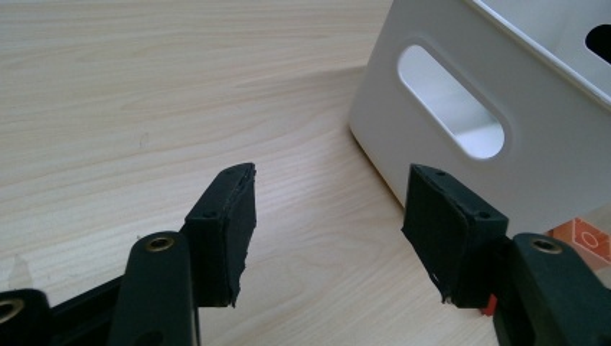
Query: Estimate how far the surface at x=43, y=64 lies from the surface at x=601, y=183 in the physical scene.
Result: 38.3 centimeters
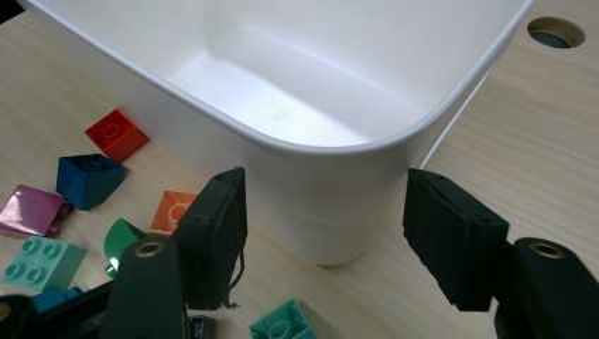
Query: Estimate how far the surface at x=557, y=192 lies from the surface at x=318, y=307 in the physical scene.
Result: 18.8 centimeters
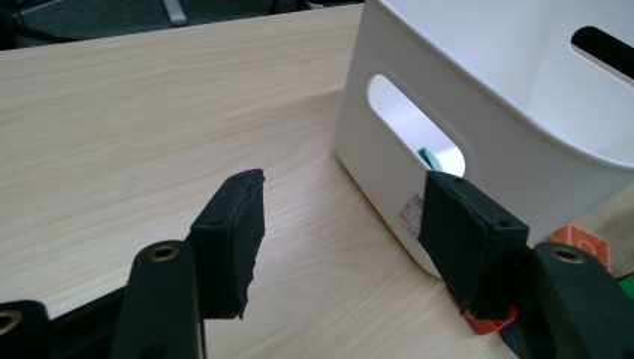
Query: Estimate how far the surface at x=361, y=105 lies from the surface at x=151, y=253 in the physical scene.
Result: 18.6 centimeters
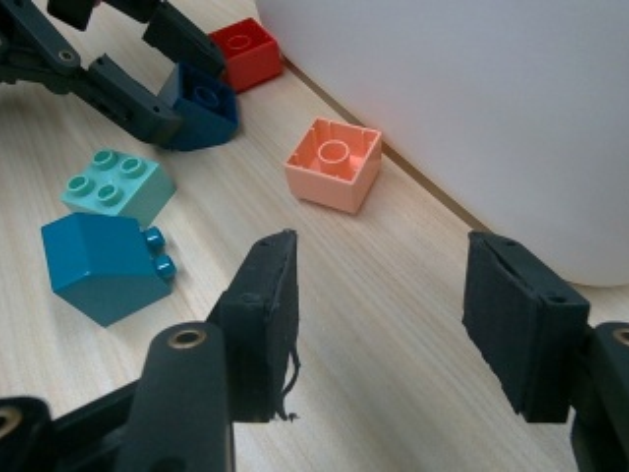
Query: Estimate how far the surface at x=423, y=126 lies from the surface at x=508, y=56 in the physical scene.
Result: 5.3 centimeters
